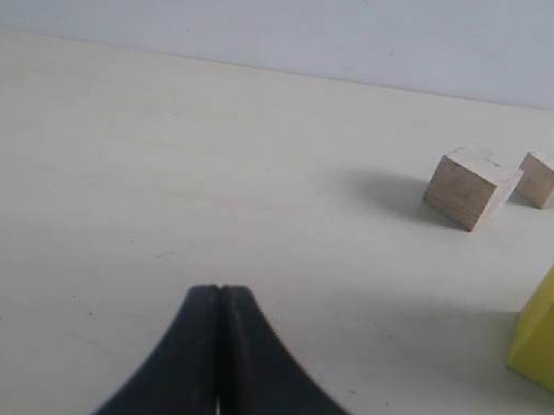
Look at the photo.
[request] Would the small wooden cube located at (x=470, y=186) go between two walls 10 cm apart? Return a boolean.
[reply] true
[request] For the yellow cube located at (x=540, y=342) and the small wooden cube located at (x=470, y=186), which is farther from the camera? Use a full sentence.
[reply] When the yellow cube located at (x=540, y=342) and the small wooden cube located at (x=470, y=186) are compared by camera distance, the farther is the small wooden cube.
